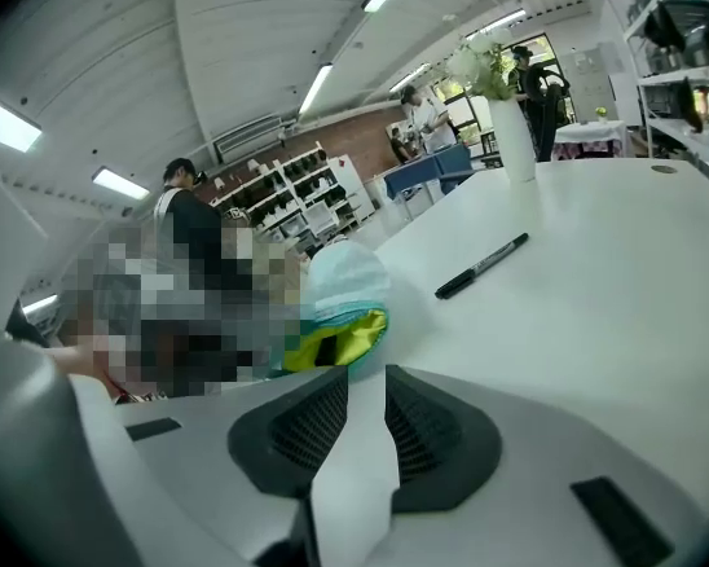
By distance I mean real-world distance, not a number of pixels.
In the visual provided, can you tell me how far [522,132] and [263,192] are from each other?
3956mm

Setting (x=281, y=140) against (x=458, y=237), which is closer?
(x=458, y=237)

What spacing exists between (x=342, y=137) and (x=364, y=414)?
5.112 m

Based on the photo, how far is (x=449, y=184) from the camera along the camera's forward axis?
1640mm

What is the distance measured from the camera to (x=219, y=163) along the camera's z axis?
3.136 metres

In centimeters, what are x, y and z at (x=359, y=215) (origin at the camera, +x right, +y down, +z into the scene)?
(9.2, -150.1, 417.5)

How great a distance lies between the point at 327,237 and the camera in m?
3.880

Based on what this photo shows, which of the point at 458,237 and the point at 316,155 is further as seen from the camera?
the point at 316,155

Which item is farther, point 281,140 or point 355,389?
point 281,140

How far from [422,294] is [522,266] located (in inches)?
4.60

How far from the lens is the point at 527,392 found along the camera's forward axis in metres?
0.091

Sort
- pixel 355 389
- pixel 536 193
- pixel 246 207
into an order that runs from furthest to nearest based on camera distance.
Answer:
pixel 246 207 > pixel 536 193 > pixel 355 389

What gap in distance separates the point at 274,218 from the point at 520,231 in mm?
3896

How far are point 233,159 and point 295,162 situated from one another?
1.290 m

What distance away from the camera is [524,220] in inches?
8.51

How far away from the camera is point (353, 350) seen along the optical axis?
0.179 metres

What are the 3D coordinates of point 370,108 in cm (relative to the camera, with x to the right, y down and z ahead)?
(35.4, -442.0, 388.5)

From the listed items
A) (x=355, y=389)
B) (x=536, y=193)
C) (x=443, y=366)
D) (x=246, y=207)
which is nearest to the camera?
(x=443, y=366)

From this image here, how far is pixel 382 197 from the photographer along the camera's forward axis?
15.011 ft

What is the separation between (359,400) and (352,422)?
2.0cm

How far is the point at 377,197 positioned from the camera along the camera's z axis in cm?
453.9

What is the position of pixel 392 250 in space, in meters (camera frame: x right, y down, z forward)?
(0.073, -0.063, 0.365)

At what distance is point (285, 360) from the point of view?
0.601 ft
